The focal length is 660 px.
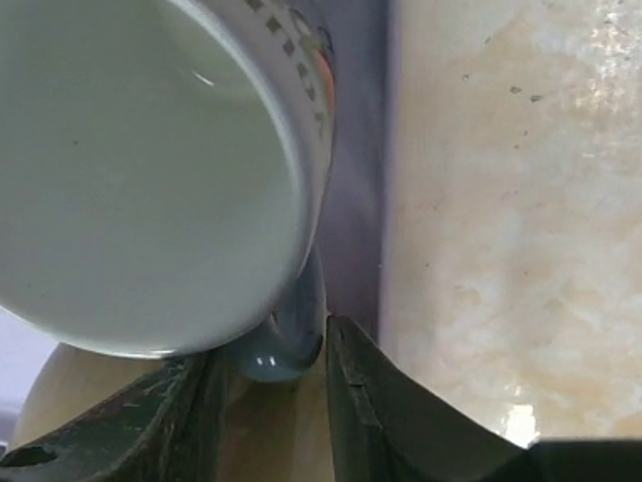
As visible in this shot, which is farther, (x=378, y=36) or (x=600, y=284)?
(x=600, y=284)

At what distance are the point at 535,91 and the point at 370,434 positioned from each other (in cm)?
11.4

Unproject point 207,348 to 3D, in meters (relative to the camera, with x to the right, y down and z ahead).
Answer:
(-0.020, 0.019, 0.116)

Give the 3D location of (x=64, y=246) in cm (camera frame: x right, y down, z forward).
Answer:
(-4.7, 0.1, 11.9)

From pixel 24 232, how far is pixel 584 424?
0.19m

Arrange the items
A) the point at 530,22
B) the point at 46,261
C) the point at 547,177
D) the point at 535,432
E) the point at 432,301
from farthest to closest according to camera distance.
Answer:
the point at 535,432
the point at 432,301
the point at 547,177
the point at 530,22
the point at 46,261

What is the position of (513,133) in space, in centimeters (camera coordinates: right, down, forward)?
(5.0, -2.8, 17.4)

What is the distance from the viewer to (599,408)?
221 millimetres

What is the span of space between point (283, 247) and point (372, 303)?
9.9cm

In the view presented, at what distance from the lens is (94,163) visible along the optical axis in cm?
12.5

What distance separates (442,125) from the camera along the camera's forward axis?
17.6 centimetres

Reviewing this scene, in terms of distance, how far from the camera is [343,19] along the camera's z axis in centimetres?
16.1

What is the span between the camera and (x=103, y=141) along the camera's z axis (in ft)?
0.41

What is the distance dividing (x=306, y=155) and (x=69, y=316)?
2.02 inches

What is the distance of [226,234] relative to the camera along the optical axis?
0.402 feet

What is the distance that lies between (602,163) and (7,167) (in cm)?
14.3

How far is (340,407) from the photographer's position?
117mm

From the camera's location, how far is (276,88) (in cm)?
9.4

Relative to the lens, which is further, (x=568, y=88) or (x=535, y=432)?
(x=535, y=432)

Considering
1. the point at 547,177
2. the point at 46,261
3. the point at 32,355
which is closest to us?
the point at 46,261

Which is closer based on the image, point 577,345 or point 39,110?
point 39,110

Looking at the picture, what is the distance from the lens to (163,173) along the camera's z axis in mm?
131
